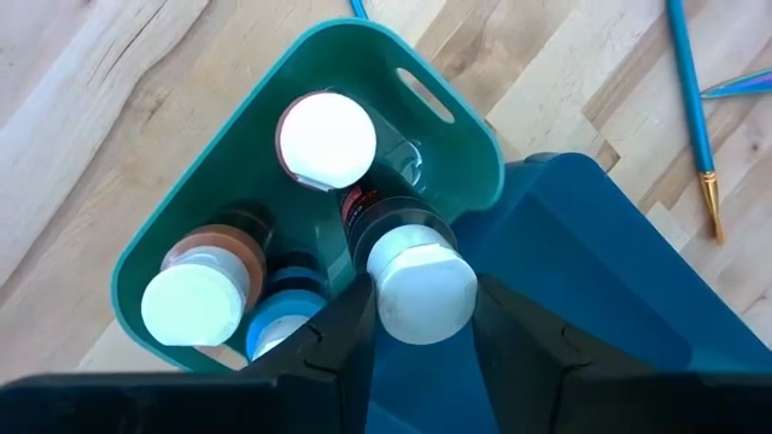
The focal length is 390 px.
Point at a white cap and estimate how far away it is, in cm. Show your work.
Location: (326, 134)
Edge pixels: (276, 141), (375, 141)
Apparent span = 375 − 276 = 99 px
True span ≈ 2.7 cm
Distance = focal length × true span / apparent span = 390 × 2.7 / 99 = 10.6 cm
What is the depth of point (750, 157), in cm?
26.9
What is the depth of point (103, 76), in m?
0.18
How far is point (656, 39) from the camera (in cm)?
23.6
